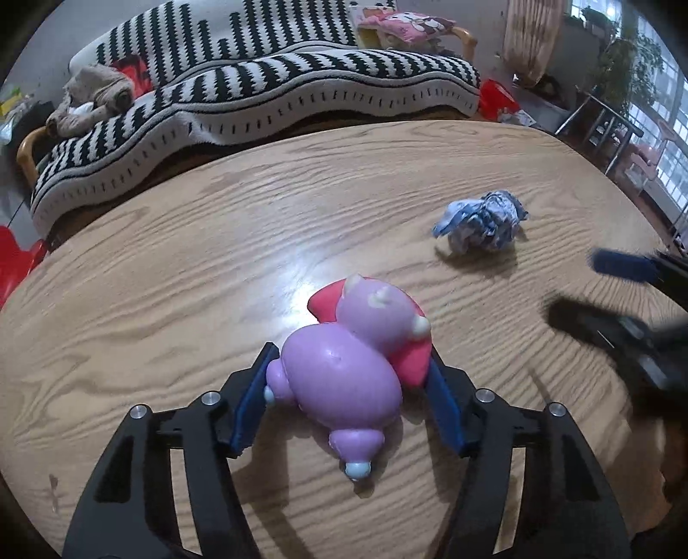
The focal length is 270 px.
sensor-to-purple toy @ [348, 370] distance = 0.09 metres.
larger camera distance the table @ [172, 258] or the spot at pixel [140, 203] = The spot at pixel [140, 203].
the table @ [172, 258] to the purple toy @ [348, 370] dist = 0.16 metres.
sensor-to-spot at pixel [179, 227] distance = 0.18 metres.
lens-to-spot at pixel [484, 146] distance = 0.28 metres.
